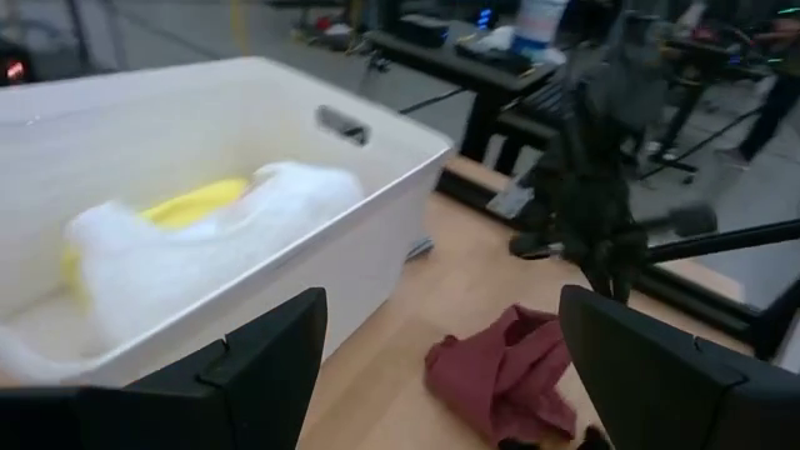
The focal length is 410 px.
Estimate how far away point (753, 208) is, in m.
3.148
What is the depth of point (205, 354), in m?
0.069
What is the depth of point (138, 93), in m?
0.411
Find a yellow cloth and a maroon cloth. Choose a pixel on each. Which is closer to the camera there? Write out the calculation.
Yellow cloth: pixel (184, 210), depth ≈ 48.3 cm
Maroon cloth: pixel (495, 370), depth ≈ 42.4 cm
Comparison: 42.4 < 48.3
Answer: maroon cloth
